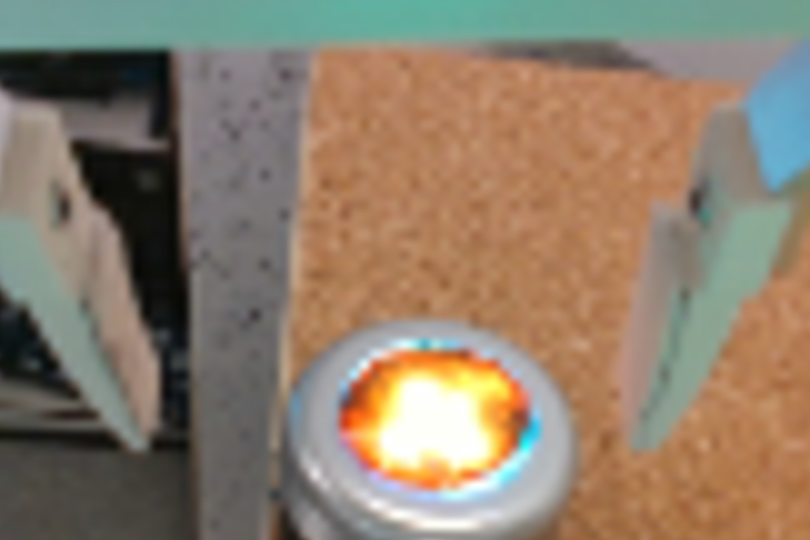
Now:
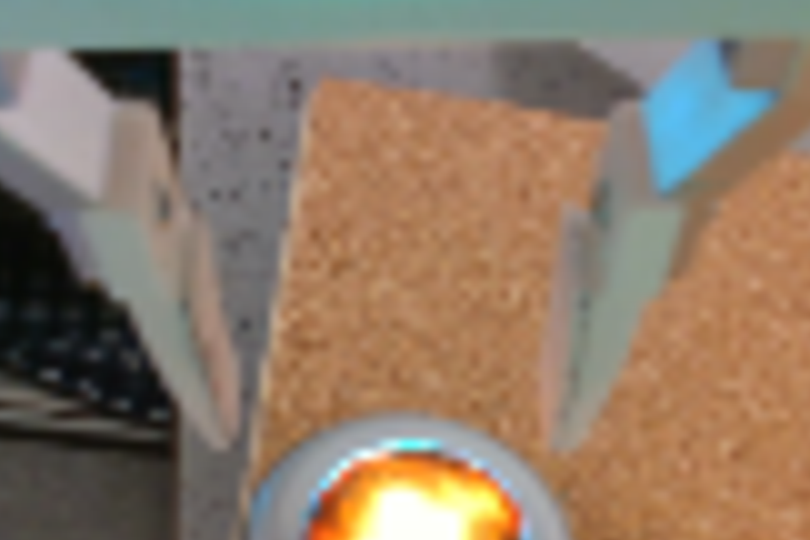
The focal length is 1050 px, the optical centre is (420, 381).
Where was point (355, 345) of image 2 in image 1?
[367, 274]
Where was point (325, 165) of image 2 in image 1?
[329, 119]
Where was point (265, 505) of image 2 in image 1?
[301, 396]
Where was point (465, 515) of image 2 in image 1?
[477, 396]
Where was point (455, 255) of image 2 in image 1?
[454, 193]
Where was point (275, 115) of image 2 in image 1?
[270, 102]
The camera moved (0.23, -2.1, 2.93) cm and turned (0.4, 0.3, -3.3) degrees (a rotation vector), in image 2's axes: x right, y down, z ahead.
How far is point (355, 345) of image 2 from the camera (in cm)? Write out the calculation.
In image 1: (367, 274)
Lens distortion: small
Without the rotation = (367, 274) rotated by (-0.4, -0.3, 3.3) degrees = (368, 278)
Shift in y = 278 - 345 = -67 px
Pixels from centre = 278 - 381 = -103 px
Depth = (focal length × move down - pixels from centre × move ahead) / shift = (1050 × (-2.1) - (-103) × 2.93) / (-67) = (-2205 - (-301.79)) / (-67) = -1903.21 / (-67) = 28.4 cm
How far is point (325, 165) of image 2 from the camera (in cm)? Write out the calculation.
In image 1: (329, 119)
Lens distortion: small
Without the rotation = (329, 119) rotated by (-0.4, -0.3, 3.3) degrees = (339, 122)
Shift in y = 122 - 165 = -43 px
Pixels from centre = 122 - 381 = -259 px
Depth = (focal length × move down - pixels from centre × move ahead) / shift = (1050 × (-2.1) - (-259) × 2.93) / (-43) = (-2205 - (-758.87)) / (-43) = -1446.13 / (-43) = 33.6 cm
